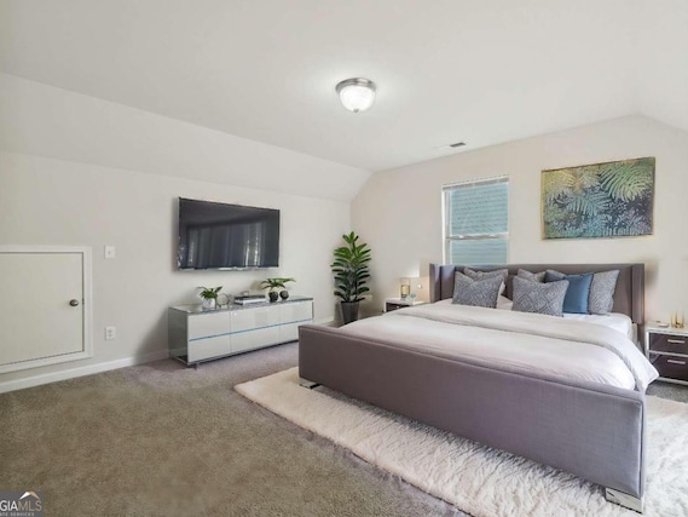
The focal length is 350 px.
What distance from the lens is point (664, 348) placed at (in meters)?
2.90

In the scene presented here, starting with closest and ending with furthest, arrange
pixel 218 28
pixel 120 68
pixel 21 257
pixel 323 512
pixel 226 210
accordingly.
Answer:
1. pixel 323 512
2. pixel 218 28
3. pixel 120 68
4. pixel 21 257
5. pixel 226 210

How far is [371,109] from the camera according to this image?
10.5 ft

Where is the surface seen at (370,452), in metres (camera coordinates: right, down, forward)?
(0.16, 1.13, 2.03)

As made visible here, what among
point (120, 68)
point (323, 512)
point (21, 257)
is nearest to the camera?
point (323, 512)

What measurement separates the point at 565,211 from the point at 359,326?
2.70 m

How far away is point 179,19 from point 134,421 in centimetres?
261

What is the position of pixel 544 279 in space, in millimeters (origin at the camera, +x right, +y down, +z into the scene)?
(2118, 217, 3602)

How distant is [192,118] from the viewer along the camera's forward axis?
335cm

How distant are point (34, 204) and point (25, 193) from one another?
0.11m

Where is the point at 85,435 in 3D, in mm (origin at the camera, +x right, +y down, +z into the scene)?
(-1697, 1160, 2328)

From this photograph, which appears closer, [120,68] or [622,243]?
[120,68]

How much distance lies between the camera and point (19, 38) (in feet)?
6.94

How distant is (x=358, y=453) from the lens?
6.65 ft

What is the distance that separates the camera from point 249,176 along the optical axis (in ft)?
14.9

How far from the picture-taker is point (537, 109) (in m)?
3.17

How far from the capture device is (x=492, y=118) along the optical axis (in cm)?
338

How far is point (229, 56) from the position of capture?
2.31 m

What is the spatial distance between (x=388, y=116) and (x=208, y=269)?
2.74 metres

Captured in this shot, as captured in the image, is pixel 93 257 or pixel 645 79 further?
pixel 93 257

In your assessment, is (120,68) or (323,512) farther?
(120,68)

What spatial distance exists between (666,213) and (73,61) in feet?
16.4

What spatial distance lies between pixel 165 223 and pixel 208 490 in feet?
10.1
